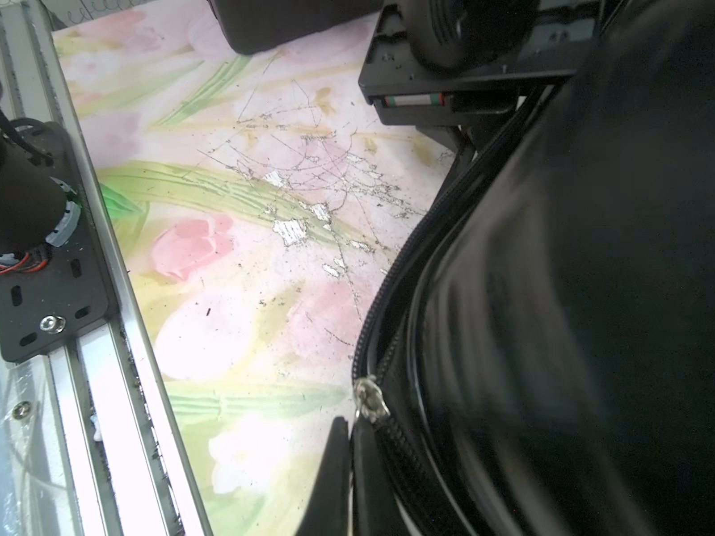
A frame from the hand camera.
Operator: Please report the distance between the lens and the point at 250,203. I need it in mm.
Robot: Its depth is about 258 mm.
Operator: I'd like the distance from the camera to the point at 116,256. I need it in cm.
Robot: The camera is 23.0 cm from the point at 116,256.
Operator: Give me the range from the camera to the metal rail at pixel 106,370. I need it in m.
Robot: Its depth is about 0.201 m.
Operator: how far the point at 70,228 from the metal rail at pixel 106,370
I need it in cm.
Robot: Estimated: 10.7 cm.
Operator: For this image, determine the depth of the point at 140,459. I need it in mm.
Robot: The depth is 185 mm.
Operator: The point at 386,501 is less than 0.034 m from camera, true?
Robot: Nope
